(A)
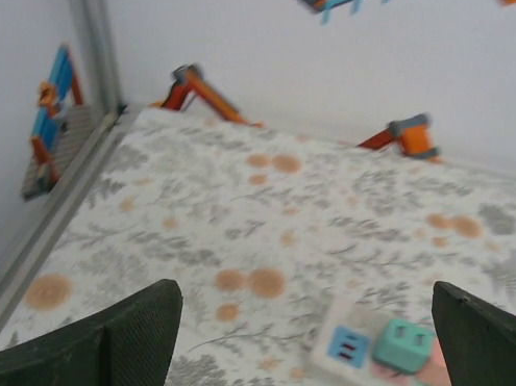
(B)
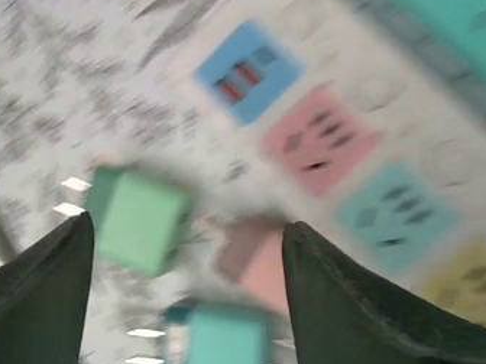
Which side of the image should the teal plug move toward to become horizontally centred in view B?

Right

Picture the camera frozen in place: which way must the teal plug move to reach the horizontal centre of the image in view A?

Left

